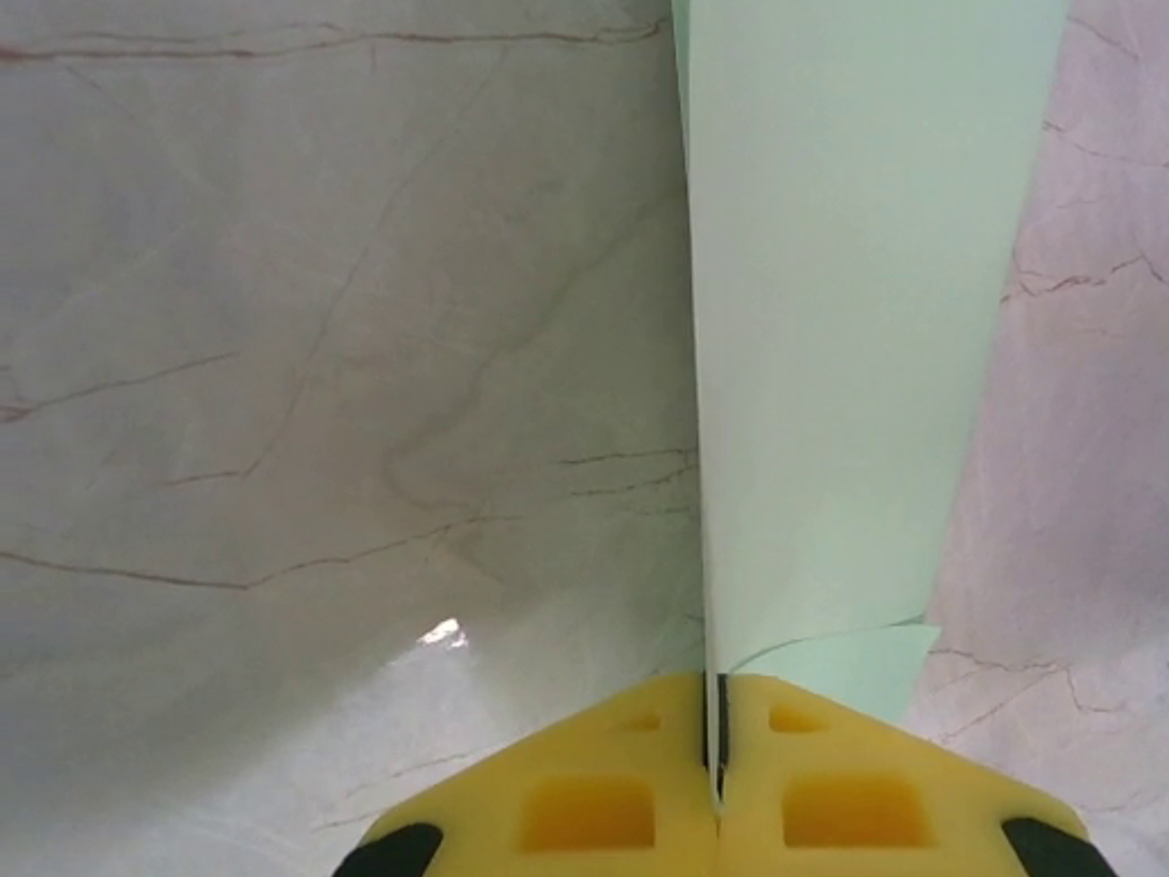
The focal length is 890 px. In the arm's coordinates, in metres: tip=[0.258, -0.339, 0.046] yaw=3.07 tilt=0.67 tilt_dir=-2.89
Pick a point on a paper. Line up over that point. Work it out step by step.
Paper: at (846, 229)
Spot straight below the gripper: (587, 621)
Gap right in the image ≈ 0.043 m
Gap up in the image ≈ 0.047 m
Image right, in the arm's axes = (cos(yaw), sin(yaw)) = (cos(3.07), sin(3.07)) = (-0.997, 0.072)
Image up, in the arm's axes = (-sin(yaw), cos(yaw)) = (-0.072, -0.997)
Move = gap right × image right + gap up × image up = 0.043 × (-0.997, 0.072) + 0.047 × (-0.072, -0.997) = (-0.046, -0.044) m
New position = tip + move = (0.258, -0.339) + (-0.046, -0.044) = (0.212, -0.383) m
Distance to move = √((-0.046)² + (-0.044)²) = 0.064 m
Lined up before moving (within 0.02 m)? 0.064 ≥ 0.02, so no
